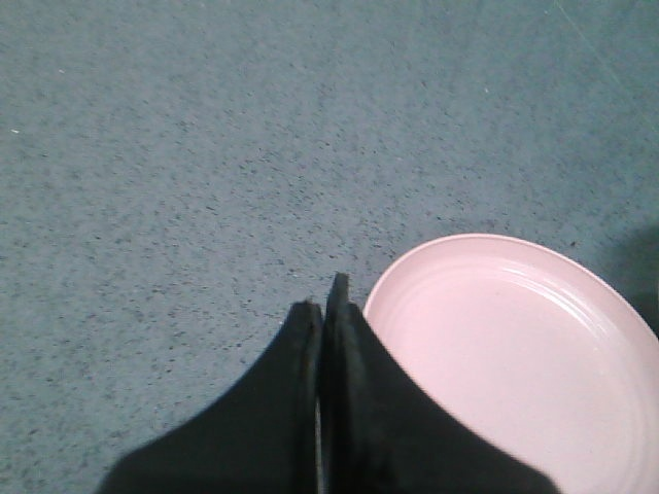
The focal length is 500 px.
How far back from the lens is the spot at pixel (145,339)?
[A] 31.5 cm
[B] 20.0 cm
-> [A]
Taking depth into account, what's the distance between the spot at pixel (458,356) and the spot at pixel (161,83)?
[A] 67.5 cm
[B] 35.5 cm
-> [B]
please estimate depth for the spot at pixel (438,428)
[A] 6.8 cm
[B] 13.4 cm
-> [A]
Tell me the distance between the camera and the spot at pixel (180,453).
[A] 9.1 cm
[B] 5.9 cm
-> [B]
